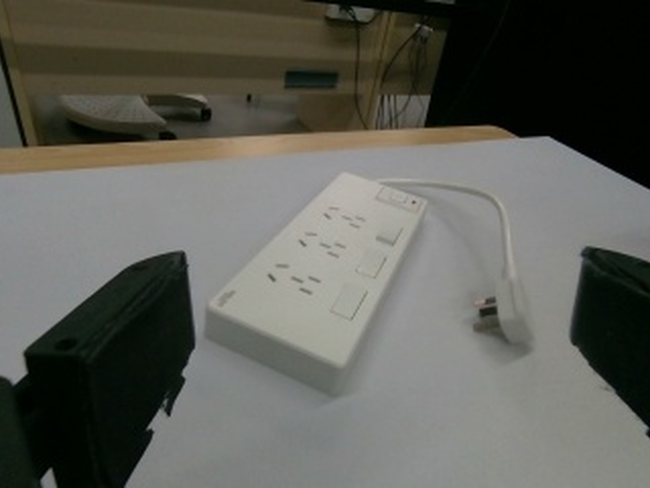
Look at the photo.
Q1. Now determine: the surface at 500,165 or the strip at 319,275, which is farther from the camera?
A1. surface at 500,165

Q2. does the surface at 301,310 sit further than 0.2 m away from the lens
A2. Yep.

